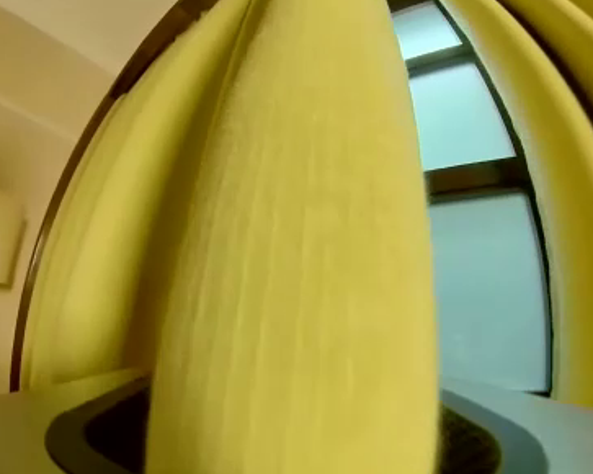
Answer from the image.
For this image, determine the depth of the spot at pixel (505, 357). I'd say 0.194 meters.
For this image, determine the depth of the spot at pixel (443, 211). I'd say 0.285 meters.
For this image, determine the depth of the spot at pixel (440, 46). I'd say 0.363 meters.
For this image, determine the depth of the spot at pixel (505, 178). I'd say 0.249 meters.
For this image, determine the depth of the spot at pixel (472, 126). I'd say 0.292 meters.
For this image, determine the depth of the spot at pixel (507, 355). I'd say 0.194 meters.
